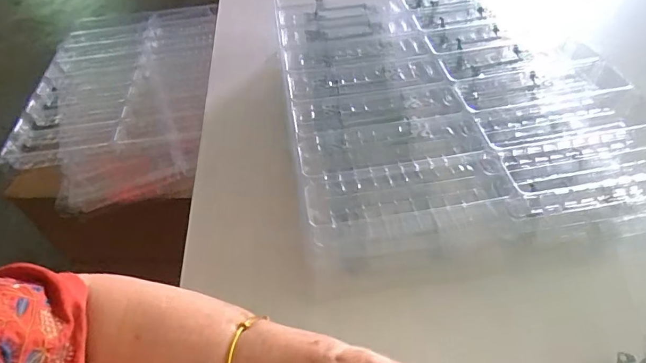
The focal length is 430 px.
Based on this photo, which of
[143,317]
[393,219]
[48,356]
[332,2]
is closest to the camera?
[48,356]

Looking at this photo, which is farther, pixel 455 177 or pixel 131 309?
pixel 455 177

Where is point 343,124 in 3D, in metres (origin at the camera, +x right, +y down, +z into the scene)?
(0.021, -0.061, 0.444)

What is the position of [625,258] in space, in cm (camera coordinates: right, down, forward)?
(26.9, 6.7, 38.0)

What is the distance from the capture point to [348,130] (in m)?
0.433

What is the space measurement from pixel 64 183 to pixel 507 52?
673 millimetres

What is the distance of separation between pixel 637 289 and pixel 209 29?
2.833ft

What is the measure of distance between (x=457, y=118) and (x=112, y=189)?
22.44 inches

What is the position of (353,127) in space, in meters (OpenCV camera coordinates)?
(0.031, -0.056, 0.433)

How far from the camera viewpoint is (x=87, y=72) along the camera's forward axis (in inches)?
31.57

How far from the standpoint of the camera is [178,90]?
2.424 feet

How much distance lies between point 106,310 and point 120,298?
12 mm

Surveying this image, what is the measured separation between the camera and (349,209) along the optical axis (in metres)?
0.370

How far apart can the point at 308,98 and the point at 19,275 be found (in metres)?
0.312

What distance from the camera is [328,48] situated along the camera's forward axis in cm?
53.4

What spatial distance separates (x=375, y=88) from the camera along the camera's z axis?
477 mm

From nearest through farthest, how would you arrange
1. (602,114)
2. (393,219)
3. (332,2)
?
(393,219) → (602,114) → (332,2)

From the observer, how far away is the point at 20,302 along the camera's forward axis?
0.275m

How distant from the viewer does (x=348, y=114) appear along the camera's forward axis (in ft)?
1.480

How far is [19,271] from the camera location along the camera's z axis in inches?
12.22

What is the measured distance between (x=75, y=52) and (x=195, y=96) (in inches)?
12.65

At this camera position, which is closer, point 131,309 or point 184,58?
point 131,309

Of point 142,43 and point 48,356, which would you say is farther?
point 142,43
